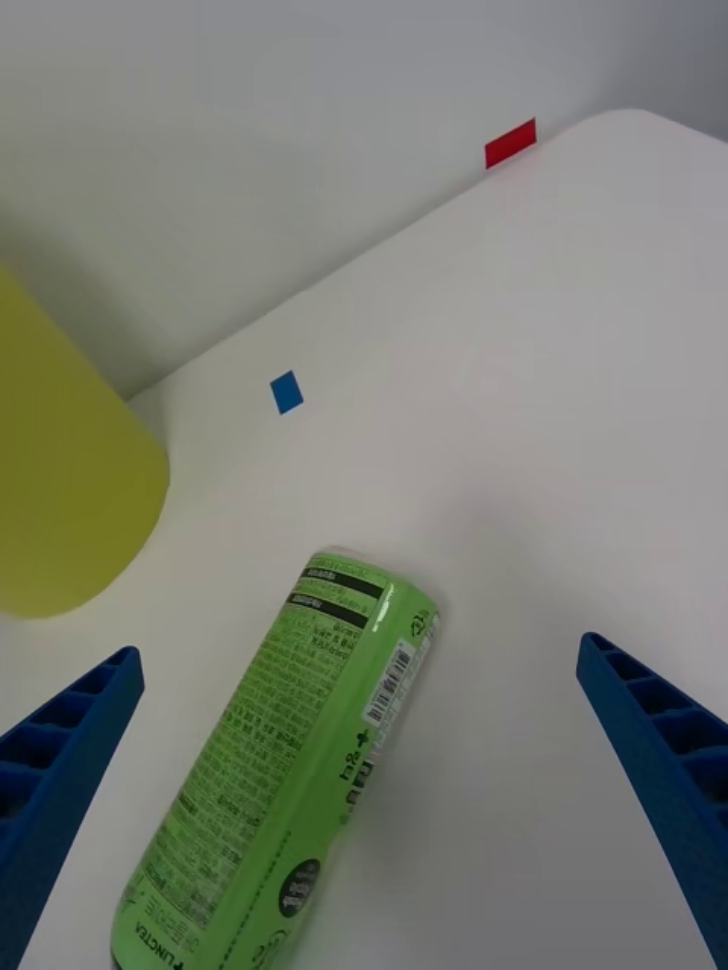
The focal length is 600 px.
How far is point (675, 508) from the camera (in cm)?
26.7
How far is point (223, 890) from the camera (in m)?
0.197
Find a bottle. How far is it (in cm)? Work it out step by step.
Location: (279, 772)
Edge pixels: (203, 745), (348, 818)
Size in the image = √((348 - 203)² + (818 - 745)²) = 162 px
Real size ≈ 6.2 cm
Depth = focal length × real size / size in the image = 600 × 6.2 / 162 = 23.0 cm
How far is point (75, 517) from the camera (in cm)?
35.4
